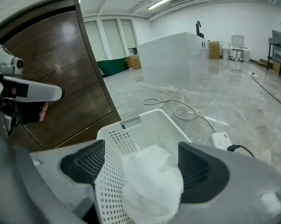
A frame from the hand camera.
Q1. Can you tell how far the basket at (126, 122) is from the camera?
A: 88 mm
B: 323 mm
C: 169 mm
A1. B: 323 mm

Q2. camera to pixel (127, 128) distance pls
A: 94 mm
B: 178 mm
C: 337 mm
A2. C: 337 mm

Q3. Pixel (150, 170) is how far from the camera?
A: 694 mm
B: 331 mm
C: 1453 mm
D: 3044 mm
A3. B: 331 mm

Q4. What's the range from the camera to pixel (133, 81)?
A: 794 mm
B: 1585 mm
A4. B: 1585 mm

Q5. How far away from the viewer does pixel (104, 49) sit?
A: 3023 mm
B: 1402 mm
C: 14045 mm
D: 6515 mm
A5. A: 3023 mm

